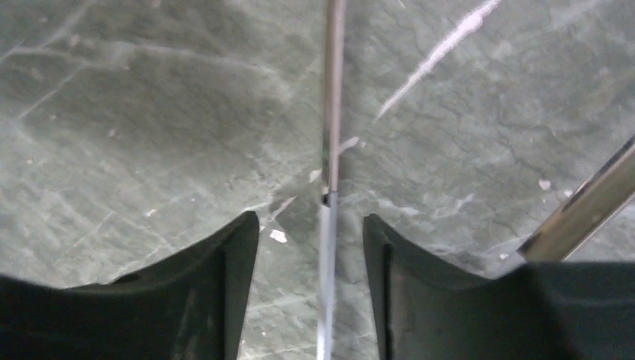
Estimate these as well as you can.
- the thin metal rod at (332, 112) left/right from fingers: right: 0.9 cm
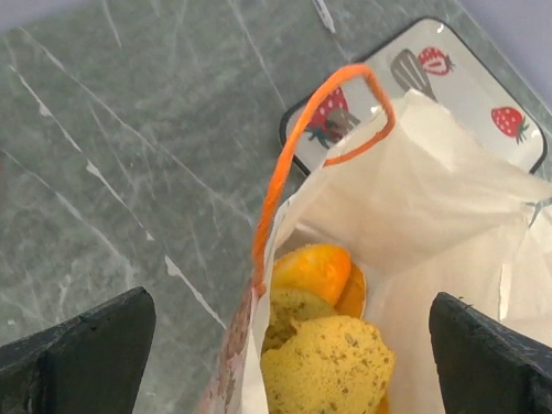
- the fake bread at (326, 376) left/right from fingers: right: 1.7 cm
